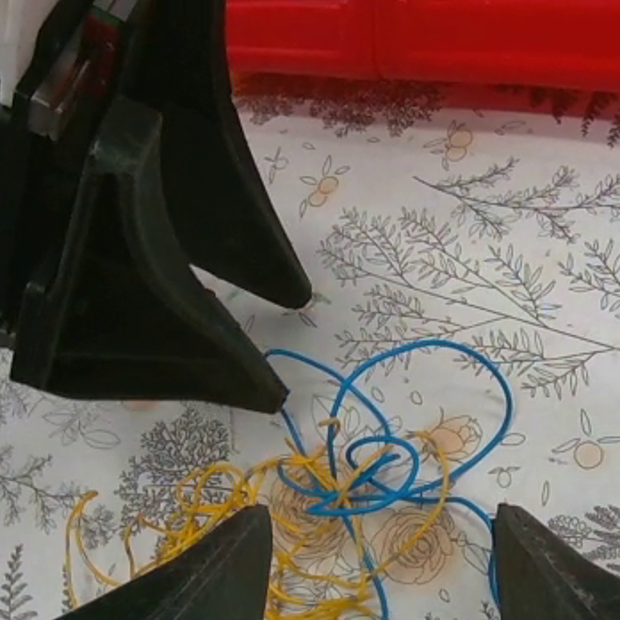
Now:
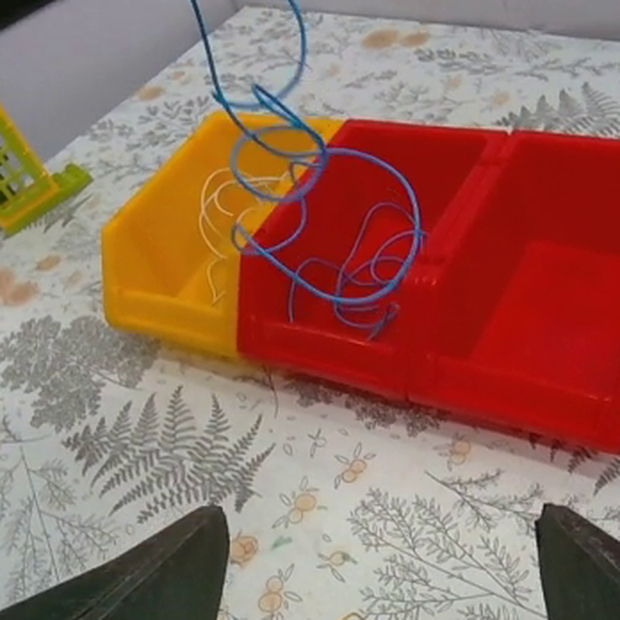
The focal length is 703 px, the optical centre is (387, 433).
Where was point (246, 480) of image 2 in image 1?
hidden
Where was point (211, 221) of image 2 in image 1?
out of view
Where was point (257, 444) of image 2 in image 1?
hidden
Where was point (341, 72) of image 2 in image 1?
out of view
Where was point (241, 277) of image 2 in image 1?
out of view
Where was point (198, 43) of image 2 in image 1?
out of view
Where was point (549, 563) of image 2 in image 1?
on the gripper
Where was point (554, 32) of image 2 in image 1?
out of view
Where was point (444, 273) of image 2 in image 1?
out of view
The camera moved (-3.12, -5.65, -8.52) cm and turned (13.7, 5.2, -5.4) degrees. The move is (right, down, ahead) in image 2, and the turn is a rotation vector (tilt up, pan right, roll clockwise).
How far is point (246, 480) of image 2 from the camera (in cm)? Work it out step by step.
Match in image 1: hidden, so can't triangulate
Estimated depth ≈ 42.1 cm
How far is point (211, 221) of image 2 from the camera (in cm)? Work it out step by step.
Match in image 1: out of view, so can't triangulate
Estimated depth ≈ 53.8 cm
